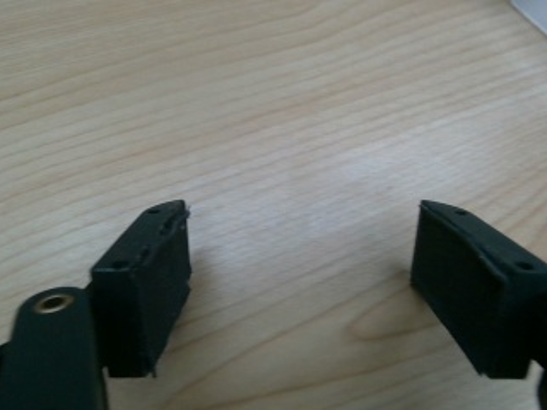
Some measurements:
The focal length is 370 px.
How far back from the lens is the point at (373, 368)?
3.8 inches
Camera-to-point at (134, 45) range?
6.0 inches
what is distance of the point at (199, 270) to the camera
4.3 inches
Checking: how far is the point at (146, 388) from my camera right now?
3.7 inches
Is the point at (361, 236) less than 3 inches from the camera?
no
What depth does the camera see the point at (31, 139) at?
5.1 inches
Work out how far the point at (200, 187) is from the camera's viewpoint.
4.8 inches
